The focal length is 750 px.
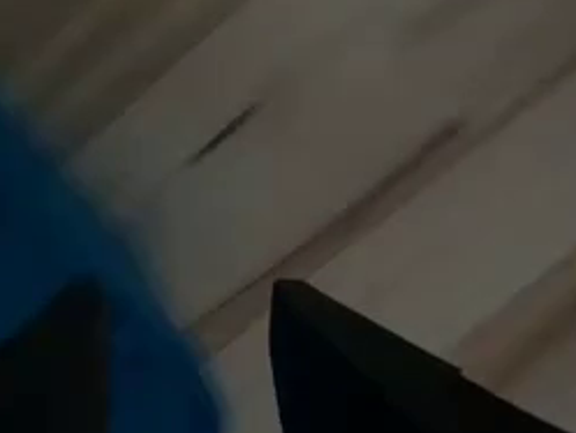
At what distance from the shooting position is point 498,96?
0.209 m

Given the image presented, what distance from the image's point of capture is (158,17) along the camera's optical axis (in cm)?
18.1

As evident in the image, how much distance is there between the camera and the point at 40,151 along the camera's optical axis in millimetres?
184

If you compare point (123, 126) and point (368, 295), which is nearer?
point (123, 126)

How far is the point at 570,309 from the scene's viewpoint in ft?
0.769

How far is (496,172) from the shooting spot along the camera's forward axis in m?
0.216

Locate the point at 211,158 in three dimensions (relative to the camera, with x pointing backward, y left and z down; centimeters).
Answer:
(-19.5, 2.0, -1.5)

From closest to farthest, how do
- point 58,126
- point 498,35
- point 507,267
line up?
point 58,126 < point 498,35 < point 507,267

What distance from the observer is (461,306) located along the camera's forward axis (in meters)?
0.226

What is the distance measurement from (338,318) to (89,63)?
0.113 m

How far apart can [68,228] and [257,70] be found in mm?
64

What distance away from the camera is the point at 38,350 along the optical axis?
0.077 m

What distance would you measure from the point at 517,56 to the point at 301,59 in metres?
0.056

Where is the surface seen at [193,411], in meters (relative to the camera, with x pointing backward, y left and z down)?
(-0.213, 0.027, 0.055)

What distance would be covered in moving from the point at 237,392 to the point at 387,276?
5.3cm

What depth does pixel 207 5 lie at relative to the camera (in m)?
0.183

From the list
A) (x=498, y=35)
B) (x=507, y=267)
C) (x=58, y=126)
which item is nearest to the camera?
(x=58, y=126)

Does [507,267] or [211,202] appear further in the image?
[507,267]

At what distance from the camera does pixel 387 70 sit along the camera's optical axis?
0.200 m

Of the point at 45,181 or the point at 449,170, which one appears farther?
the point at 449,170

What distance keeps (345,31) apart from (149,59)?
50 mm

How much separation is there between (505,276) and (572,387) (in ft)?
0.144

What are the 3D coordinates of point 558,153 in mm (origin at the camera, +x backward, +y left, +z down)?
(-218, -70, -17)
